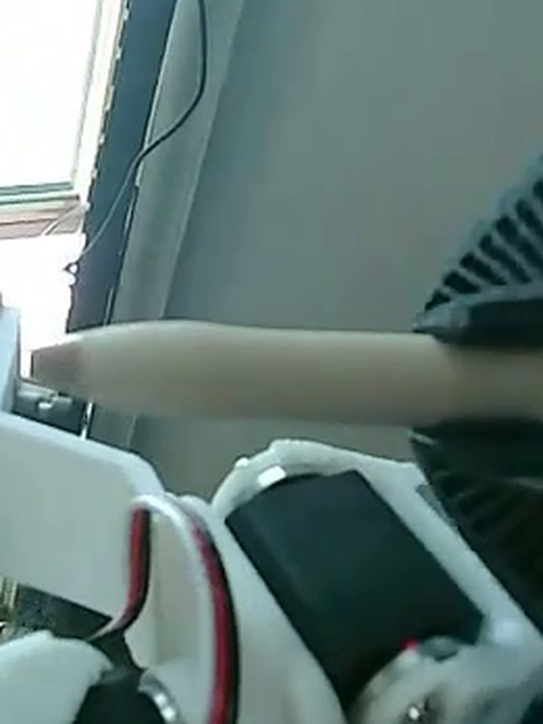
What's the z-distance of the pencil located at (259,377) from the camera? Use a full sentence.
The camera depth at the pencil located at (259,377) is 12.0 centimeters.
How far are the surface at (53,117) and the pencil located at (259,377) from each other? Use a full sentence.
A string stretched from the surface at (53,117) to the pencil located at (259,377) would measure 95.1 centimeters.
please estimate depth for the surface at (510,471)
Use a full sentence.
The surface at (510,471) has a depth from the camera of 10.9 centimeters.
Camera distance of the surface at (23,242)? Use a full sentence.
The surface at (23,242) lies at roughly 108.4 centimeters from the camera.
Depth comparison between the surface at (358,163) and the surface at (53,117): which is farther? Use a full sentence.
Between the surface at (358,163) and the surface at (53,117), the greater distance from the camera belongs to the surface at (53,117).
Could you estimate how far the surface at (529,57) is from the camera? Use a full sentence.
Along the camera's viewing axis, the surface at (529,57) is 49.1 centimeters out.
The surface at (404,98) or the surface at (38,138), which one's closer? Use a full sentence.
Looking at the surface at (38,138) and the surface at (404,98), the camera sits closer to the surface at (404,98).
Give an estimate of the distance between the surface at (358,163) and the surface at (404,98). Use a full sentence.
The surface at (404,98) lies at a distance from the surface at (358,163) of about 4.6 centimeters.
